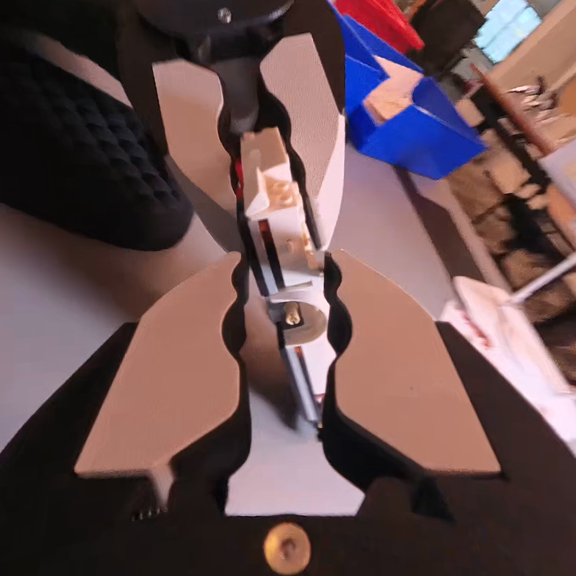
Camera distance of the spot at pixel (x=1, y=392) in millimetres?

170

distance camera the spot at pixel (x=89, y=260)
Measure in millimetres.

228

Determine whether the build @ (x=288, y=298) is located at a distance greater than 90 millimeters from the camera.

yes

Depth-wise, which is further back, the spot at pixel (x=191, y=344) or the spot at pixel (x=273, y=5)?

spot at pixel (x=273, y=5)

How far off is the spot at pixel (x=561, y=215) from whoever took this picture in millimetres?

457

